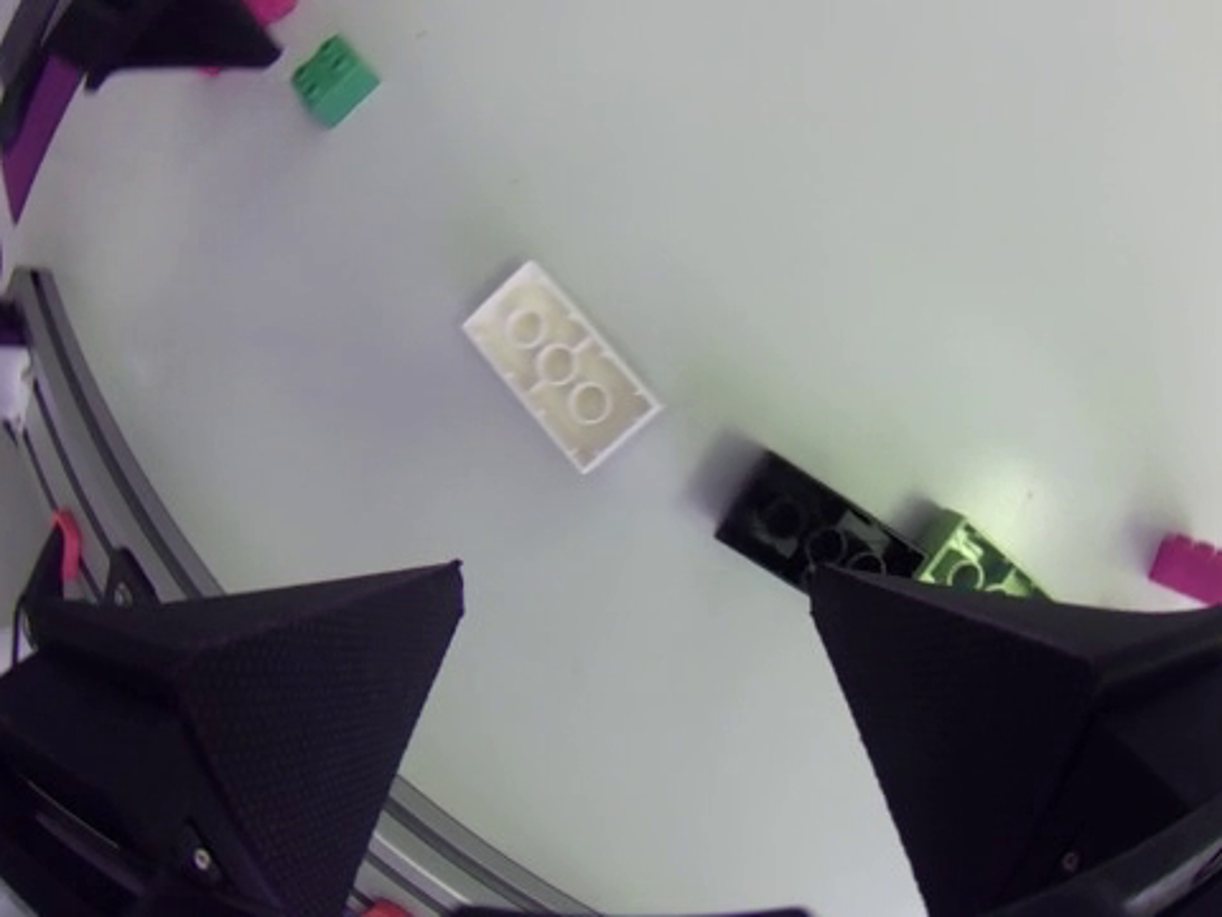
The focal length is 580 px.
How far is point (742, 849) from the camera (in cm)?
19.9
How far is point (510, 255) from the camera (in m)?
0.20
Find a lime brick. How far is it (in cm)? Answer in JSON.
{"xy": [971, 554], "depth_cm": 16.5}
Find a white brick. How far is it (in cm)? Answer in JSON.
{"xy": [561, 365], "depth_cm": 19.9}
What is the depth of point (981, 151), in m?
0.18
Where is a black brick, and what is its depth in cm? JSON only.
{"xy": [821, 531], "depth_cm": 17.0}
